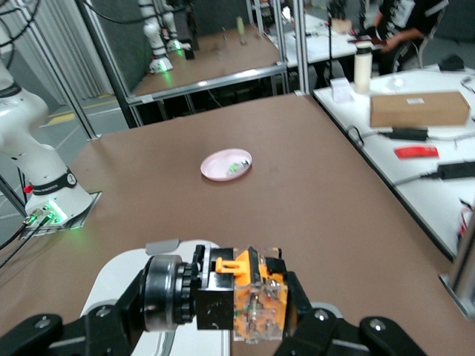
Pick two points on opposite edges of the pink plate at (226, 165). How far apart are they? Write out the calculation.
Actual size ≈ 18.4 cm
Edges: (201, 171), (251, 158)
Size in the image = √((251 − 201)² + (171 − 158)²) = 52 px
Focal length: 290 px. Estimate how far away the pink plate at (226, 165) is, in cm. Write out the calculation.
Depth = focal length × actual size / size in the image = 290 × 18.4 / 52 = 102.6 cm
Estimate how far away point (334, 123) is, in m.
1.147
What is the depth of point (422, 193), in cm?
74.4
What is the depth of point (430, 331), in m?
0.478
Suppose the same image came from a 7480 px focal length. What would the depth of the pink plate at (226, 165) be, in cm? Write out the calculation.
Depth = focal length × actual size / size in the image = 7480 × 18.4 / 52 = 2646.8 cm
